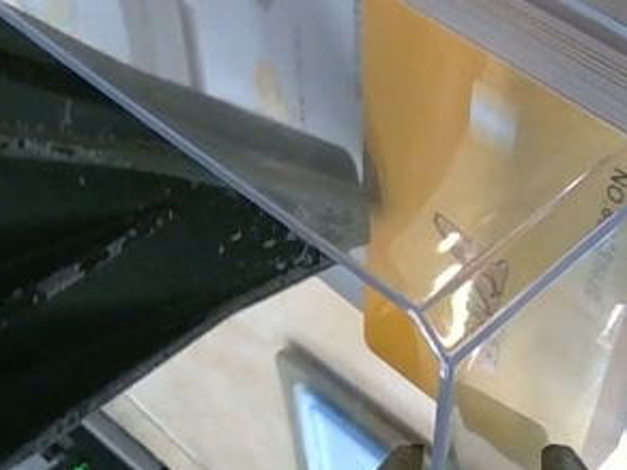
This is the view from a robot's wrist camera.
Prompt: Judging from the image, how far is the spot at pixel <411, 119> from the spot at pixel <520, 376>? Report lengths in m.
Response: ~0.050 meters

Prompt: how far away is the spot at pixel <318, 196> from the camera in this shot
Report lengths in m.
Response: It's roughly 0.161 meters from the lens.

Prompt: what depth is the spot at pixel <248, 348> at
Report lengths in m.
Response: Around 0.317 meters.

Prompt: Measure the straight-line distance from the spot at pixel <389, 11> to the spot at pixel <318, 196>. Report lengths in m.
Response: My estimate is 0.034 meters.

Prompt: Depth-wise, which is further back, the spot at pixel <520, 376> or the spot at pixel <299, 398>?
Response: The spot at pixel <299, 398> is deeper.

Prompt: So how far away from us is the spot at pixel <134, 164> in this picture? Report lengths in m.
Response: Depth: 0.138 meters.

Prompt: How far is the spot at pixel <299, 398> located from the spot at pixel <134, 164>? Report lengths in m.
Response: That's roughly 0.160 meters.

